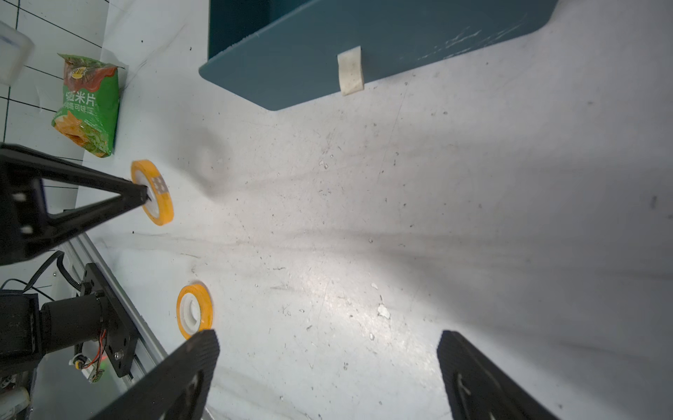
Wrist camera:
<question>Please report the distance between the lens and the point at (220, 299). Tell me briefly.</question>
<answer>23.4 cm, roughly.</answer>
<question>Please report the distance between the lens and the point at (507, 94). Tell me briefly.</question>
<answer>12.4 cm, roughly.</answer>
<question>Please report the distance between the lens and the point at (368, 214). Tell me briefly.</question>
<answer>16.0 cm, roughly.</answer>
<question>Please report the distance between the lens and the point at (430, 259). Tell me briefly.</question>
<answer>13.8 cm, roughly.</answer>
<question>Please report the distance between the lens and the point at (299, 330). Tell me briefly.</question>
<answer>18.4 cm, roughly.</answer>
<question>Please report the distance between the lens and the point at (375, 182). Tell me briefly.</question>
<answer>15.8 cm, roughly.</answer>
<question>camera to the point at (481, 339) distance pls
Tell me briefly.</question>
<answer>Roughly 12.4 cm from the viewpoint.</answer>
